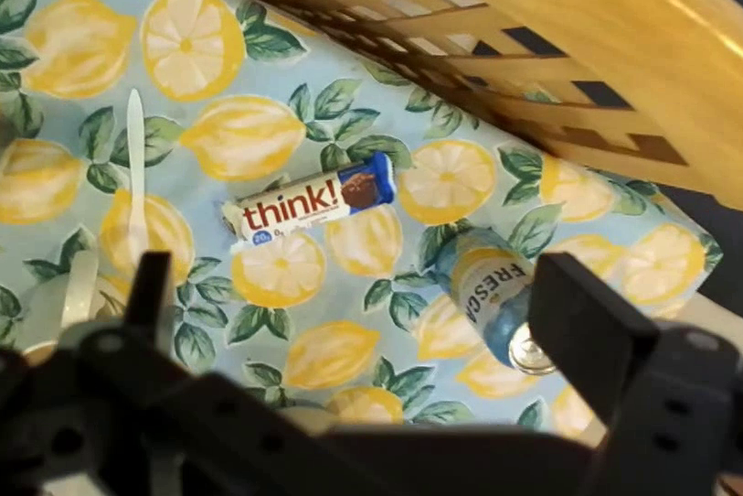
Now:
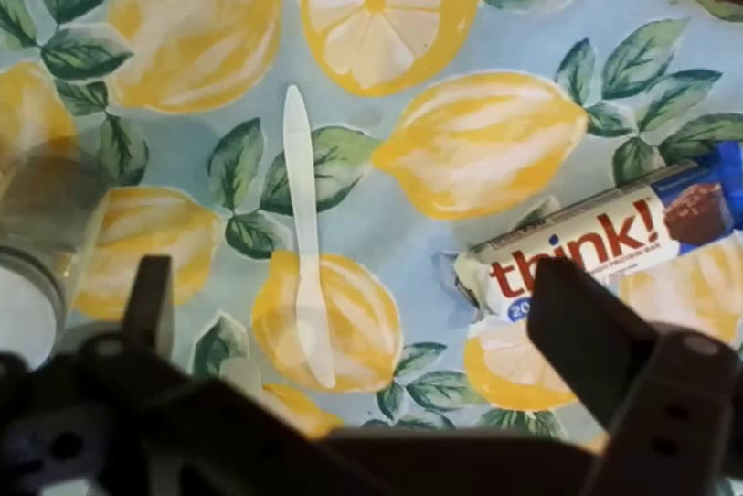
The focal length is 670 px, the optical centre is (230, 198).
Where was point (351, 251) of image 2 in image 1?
[164, 194]
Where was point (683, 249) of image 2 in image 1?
[352, 210]
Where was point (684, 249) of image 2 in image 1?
[352, 210]
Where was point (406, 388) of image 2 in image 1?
[195, 286]
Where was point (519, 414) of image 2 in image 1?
[265, 309]
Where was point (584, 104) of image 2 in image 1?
[304, 121]
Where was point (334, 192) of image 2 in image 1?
[156, 156]
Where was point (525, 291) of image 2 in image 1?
[262, 226]
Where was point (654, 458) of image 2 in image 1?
on the gripper
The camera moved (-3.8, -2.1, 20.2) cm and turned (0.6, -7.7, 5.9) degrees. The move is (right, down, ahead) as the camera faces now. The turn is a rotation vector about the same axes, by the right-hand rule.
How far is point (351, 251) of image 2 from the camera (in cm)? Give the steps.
In image 1: (164, 194)
Lens distortion: small
Corrected for the turn = (164, 194) rotated by (-0.6, 7.7, -5.9) degrees = (254, 203)
Parallax in x = 254 − 351 = -97 px
Pixels from centre = 254 − 230 = 24 px
Depth = (focal length × move right − pixels from centre × move ahead) / parallax = (670 × (-3.8) − 24 × 20.2) / (-97) = (-2546 − 484.8) / (-97) = -3030.8 / (-97) = 31.2 cm
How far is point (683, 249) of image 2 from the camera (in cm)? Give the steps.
In image 1: (352, 210)
Lens distortion: small
Corrected for the turn = (352, 210) rotated by (-0.6, 7.7, -5.9) degrees = (449, 200)
Parallax in x = 449 − 683 = -234 px
Pixels from centre = 449 − 230 = 219 px
Depth = (focal length × move right − pixels from centre × move ahead) / parallax = (670 × (-3.8) − 219 × 20.2) / (-234) = (-2546 − 4423.8) / (-234) = -6969.8 / (-234) = 29.8 cm
